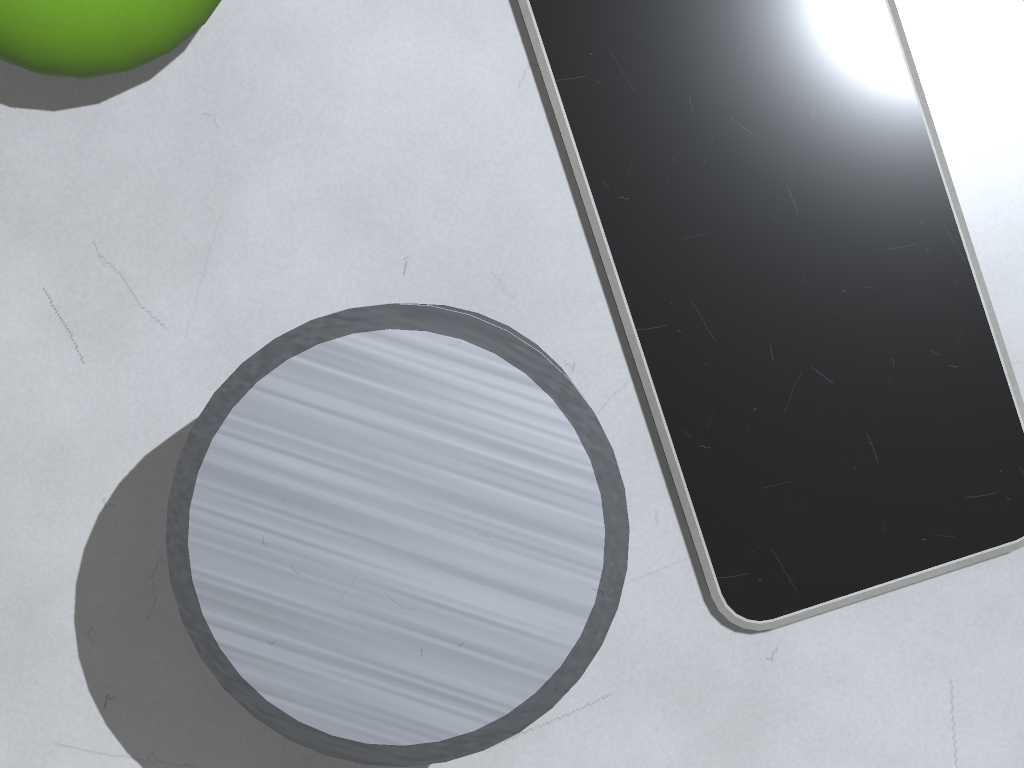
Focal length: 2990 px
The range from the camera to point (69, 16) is 52.9 centimeters.
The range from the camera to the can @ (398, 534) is 47.3 centimeters.
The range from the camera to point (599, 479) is 47.3 centimeters.
